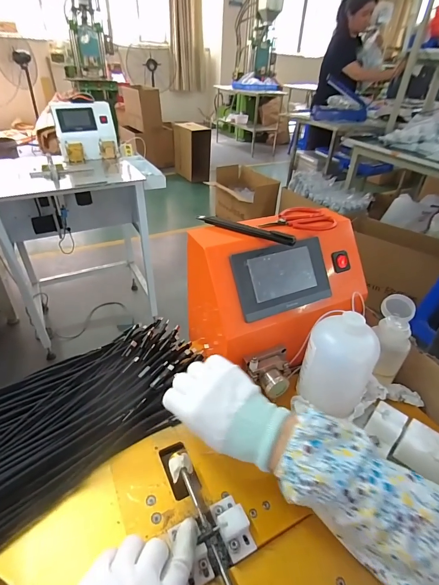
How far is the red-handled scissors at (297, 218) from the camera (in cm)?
45.8
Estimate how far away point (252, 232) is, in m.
0.409
